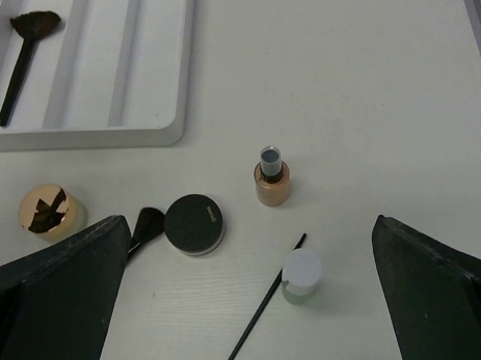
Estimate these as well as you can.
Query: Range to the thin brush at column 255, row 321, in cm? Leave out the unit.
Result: 40.5
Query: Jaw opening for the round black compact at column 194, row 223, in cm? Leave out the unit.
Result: 6.4
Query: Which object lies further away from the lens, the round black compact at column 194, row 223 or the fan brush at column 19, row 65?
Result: fan brush
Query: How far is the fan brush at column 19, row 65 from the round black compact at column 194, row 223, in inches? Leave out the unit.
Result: 13.4
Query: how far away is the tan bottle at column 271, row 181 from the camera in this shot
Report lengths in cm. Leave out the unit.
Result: 40.4
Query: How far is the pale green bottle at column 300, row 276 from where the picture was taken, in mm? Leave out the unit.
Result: 309
